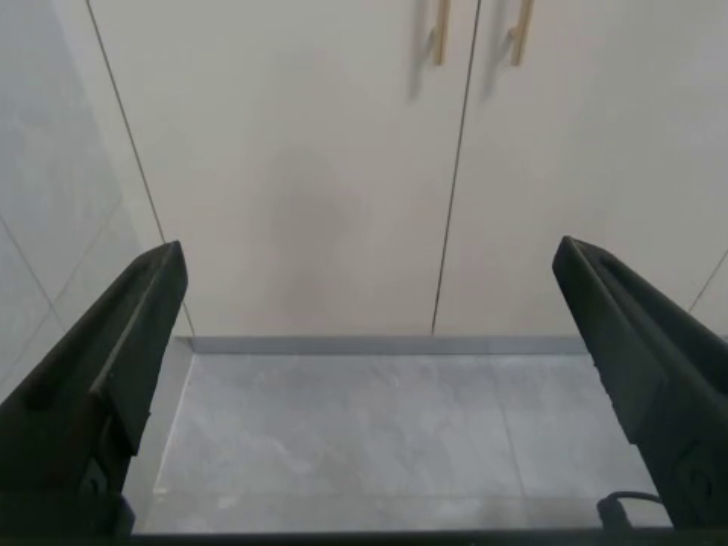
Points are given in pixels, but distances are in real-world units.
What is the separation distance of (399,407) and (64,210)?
606mm

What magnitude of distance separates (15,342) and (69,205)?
16.0cm

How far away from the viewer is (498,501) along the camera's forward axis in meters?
0.751

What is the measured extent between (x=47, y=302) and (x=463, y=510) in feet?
2.052

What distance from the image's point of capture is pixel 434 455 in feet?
2.636

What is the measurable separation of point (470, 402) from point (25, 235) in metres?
0.720

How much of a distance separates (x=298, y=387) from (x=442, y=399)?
0.259 m

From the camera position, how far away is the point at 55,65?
496mm

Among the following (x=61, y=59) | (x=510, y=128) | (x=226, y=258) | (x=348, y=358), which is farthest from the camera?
(x=348, y=358)

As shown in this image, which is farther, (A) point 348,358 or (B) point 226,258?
(A) point 348,358

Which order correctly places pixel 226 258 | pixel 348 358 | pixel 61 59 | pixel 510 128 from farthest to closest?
pixel 348 358
pixel 226 258
pixel 510 128
pixel 61 59

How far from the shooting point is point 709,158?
65.5 centimetres

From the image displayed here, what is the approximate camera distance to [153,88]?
0.568m

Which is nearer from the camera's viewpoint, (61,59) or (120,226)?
(61,59)

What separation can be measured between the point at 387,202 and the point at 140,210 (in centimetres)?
33.7

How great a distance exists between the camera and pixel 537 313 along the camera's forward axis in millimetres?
829

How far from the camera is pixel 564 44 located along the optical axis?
552 mm

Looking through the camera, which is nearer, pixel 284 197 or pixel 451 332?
pixel 284 197

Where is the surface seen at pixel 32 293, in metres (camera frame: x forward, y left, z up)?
(0.466, 0.325, -0.020)

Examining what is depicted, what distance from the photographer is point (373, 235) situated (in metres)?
0.714

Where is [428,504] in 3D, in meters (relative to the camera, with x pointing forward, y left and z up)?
(0.743, -0.096, -0.349)

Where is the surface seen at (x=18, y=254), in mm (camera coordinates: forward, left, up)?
(449, 327, 18)

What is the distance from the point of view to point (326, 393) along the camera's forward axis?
0.889 m
